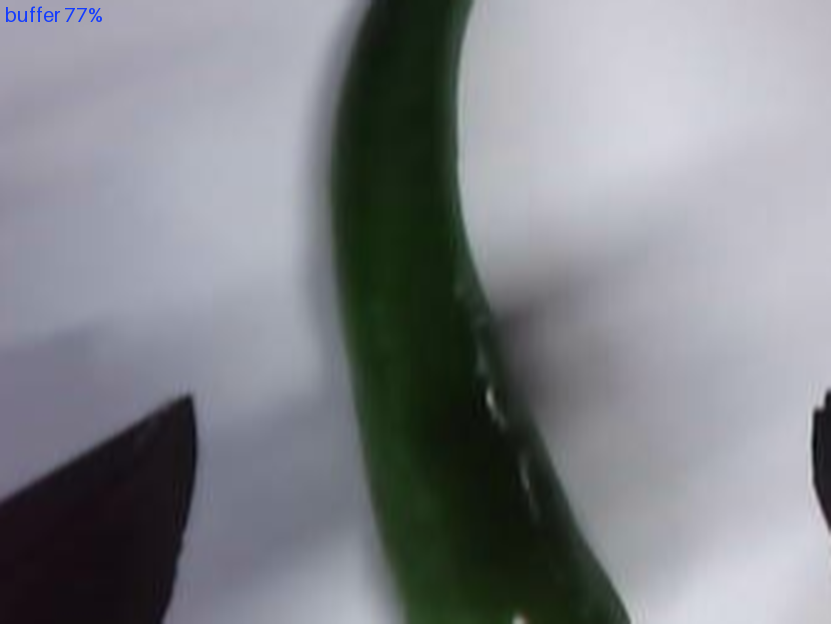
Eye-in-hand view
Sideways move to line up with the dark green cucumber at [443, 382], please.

1.0 centimetres left

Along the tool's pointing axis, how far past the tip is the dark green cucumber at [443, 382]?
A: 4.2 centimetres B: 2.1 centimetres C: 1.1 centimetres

A

